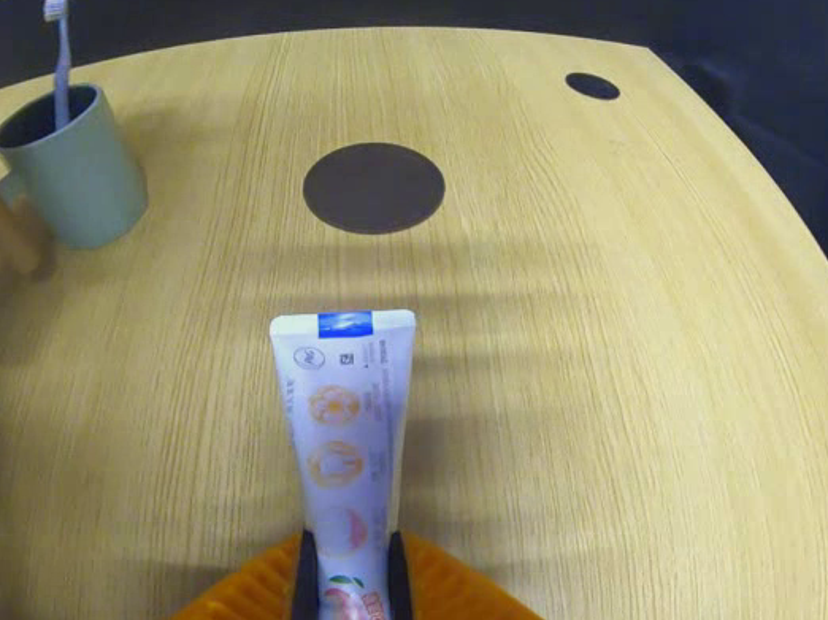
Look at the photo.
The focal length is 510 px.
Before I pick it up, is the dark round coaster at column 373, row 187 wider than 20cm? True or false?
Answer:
false
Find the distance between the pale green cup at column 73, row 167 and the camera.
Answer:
265mm
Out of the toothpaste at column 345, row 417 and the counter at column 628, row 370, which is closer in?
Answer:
the toothpaste
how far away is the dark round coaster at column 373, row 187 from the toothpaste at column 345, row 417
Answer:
252mm
